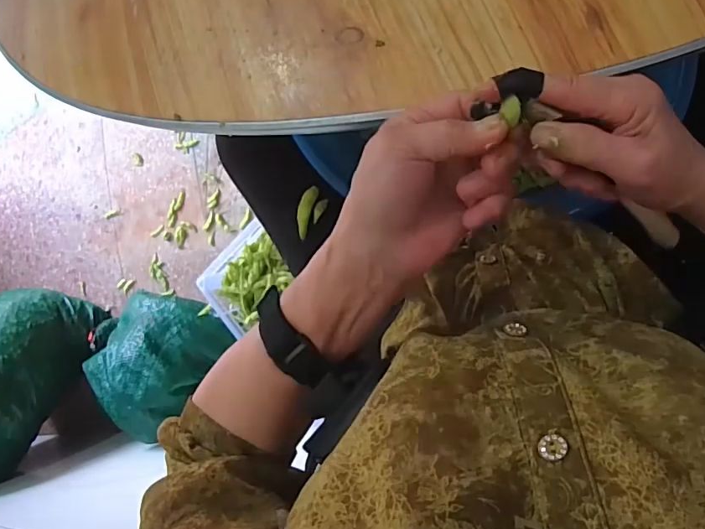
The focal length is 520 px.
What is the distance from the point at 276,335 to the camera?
30.0 centimetres

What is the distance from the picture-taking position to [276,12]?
34.2cm

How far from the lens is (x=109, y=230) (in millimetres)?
1328

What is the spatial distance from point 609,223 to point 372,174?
0.900ft

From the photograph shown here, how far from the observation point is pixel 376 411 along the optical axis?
22.7 cm

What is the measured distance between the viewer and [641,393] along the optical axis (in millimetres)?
194

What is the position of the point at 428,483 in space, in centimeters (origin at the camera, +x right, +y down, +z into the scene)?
(2.8, 8.5, 18.6)

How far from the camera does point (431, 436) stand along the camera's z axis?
0.20 m

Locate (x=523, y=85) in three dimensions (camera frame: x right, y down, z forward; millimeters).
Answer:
(83, -92, 238)

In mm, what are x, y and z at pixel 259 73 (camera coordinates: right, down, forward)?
(-69, -136, 348)

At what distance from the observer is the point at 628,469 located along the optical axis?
6.40 inches

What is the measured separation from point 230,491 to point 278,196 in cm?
34.1

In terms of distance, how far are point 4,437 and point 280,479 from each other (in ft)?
3.71

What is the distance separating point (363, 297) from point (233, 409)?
0.11 metres

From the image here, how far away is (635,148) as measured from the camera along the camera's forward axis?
9.19 inches

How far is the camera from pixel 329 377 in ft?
0.95
